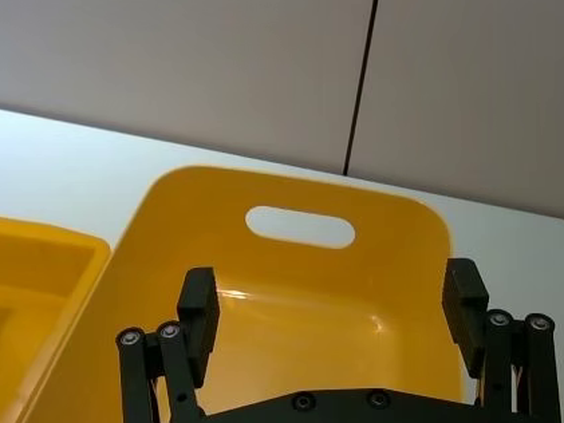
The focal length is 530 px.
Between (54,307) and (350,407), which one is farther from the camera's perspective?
(54,307)

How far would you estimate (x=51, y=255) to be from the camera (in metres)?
0.38

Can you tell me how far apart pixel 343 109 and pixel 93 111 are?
10.67 inches

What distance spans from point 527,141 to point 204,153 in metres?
0.32

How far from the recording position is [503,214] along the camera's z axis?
51.8 cm

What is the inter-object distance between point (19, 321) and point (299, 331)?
0.687 feet

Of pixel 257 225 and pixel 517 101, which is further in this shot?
pixel 257 225

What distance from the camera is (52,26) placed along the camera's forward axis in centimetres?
50.8

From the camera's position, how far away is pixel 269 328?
41.1cm

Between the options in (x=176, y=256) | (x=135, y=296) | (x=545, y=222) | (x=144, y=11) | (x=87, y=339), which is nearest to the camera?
(x=87, y=339)

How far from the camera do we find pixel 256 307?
0.42m

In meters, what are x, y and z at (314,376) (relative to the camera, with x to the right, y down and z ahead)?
(0.024, 0.123, 0.386)

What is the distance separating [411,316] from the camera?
38.4 cm

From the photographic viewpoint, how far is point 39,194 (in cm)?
50.2

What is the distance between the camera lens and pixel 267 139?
53.6 centimetres

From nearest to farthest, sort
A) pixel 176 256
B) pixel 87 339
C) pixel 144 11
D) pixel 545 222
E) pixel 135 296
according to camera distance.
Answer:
1. pixel 87 339
2. pixel 135 296
3. pixel 176 256
4. pixel 144 11
5. pixel 545 222

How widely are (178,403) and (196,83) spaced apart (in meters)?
0.41

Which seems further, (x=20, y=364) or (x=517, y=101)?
(x=517, y=101)

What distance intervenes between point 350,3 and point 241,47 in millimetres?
106

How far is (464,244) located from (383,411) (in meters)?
0.41

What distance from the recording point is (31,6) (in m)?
0.50

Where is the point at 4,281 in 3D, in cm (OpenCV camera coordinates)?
(-21.3, 5.4, 41.3)

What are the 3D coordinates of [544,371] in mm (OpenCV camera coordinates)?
(72, 44, 138)
